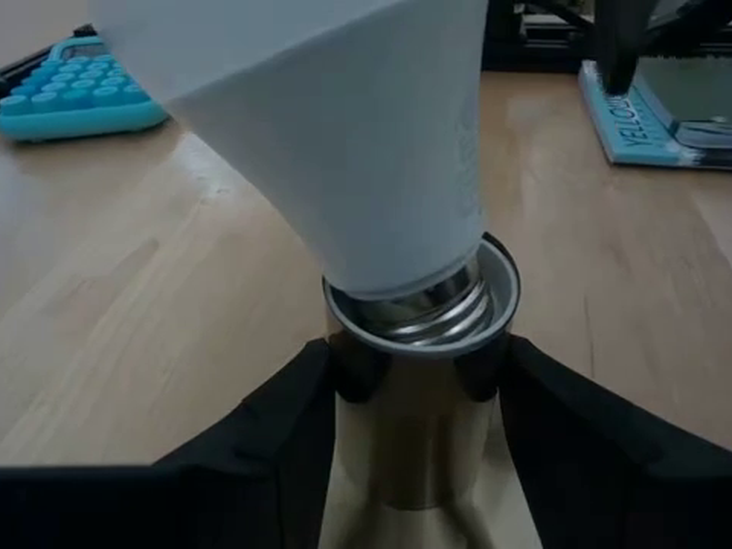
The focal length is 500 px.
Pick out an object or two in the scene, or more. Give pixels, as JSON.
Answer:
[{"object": "base threads", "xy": [420, 305]}]

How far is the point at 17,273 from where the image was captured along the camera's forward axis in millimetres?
230

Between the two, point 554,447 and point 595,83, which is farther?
point 595,83

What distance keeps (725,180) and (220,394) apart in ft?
0.914

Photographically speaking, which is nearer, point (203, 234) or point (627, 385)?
point (627, 385)

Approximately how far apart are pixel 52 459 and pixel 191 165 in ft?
0.631

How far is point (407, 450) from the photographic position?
10.3 cm

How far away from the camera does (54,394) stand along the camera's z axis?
17.6 cm

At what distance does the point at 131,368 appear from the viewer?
0.184 m

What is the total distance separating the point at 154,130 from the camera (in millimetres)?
346

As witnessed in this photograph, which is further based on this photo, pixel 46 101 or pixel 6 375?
pixel 46 101

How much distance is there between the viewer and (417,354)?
8.1 centimetres

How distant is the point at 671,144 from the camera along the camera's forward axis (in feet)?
0.917

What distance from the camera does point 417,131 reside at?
0.200 feet

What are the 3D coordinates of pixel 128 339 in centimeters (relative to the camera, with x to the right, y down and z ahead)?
(-9.3, 2.6, 19.5)

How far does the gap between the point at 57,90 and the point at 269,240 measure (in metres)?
0.216

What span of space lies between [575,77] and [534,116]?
9.0cm

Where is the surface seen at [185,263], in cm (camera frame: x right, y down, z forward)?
(-8.4, -0.5, 23.0)
